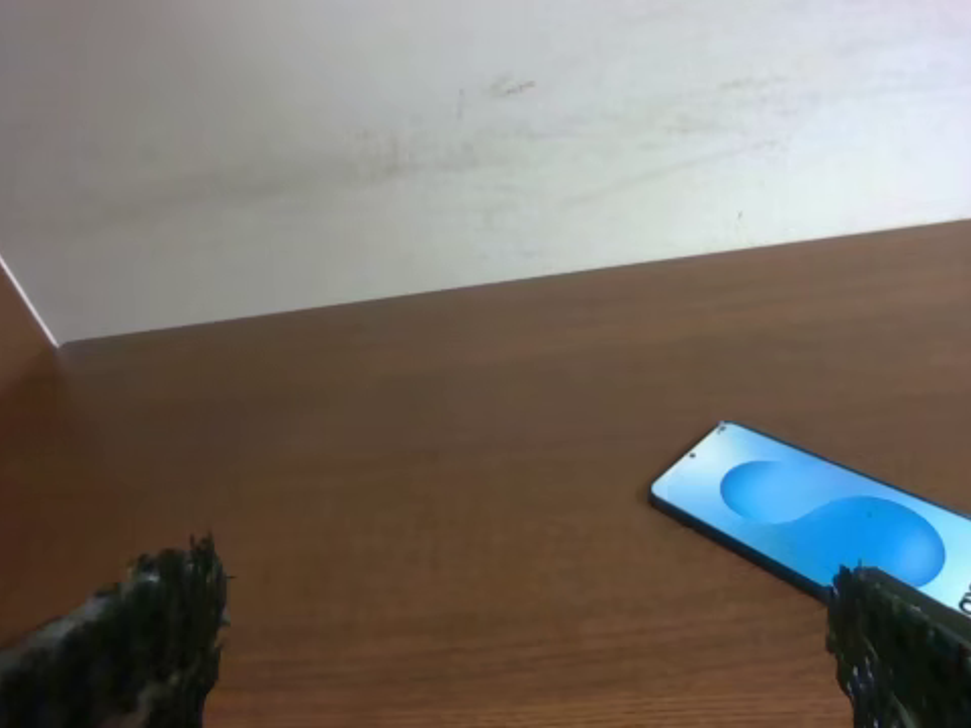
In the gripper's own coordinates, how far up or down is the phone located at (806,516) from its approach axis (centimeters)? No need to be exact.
13 cm down
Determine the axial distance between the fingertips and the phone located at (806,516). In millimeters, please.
181 mm
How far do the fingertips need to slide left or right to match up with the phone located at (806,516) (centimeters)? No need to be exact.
13 cm to the right
